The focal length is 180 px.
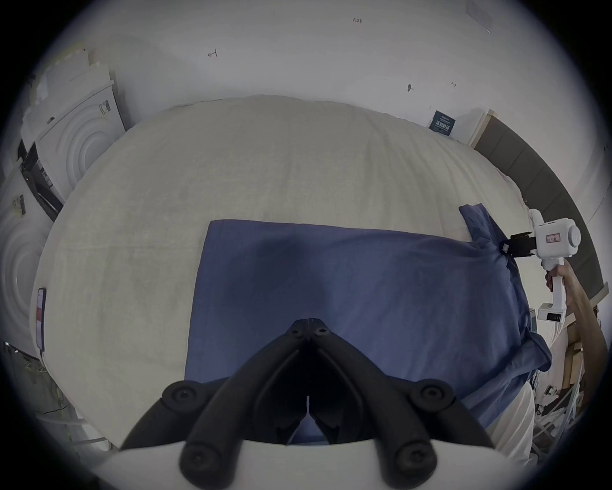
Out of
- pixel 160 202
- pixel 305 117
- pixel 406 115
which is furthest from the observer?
pixel 406 115

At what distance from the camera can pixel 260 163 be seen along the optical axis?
30.0cm

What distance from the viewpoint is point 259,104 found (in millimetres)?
525

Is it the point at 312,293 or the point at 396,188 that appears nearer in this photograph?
the point at 312,293

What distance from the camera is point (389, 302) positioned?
19.0 centimetres

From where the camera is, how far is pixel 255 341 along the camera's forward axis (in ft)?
0.51

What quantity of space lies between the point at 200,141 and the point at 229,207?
0.896 ft

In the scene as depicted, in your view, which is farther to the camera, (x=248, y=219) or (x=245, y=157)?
(x=245, y=157)

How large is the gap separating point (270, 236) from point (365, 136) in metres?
0.41

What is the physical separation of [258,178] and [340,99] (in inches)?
31.06

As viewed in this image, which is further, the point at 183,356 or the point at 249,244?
the point at 249,244

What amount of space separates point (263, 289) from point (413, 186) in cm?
34.0

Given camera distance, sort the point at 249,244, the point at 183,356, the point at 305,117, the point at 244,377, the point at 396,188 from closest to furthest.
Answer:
the point at 244,377, the point at 183,356, the point at 249,244, the point at 396,188, the point at 305,117

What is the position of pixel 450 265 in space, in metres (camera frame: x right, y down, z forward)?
(0.228, 0.032, 0.226)

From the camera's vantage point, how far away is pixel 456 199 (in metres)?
0.33

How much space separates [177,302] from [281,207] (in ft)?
0.59

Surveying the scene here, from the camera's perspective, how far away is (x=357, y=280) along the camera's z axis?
20.0 cm

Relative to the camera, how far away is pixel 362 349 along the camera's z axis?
0.530 ft

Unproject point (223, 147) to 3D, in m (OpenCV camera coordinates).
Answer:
(-0.178, -0.212, 0.328)

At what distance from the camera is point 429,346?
6.43 inches

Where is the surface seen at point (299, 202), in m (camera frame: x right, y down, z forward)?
(-0.009, -0.062, 0.256)

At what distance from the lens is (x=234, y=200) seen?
24.7cm

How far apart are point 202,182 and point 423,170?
0.49m
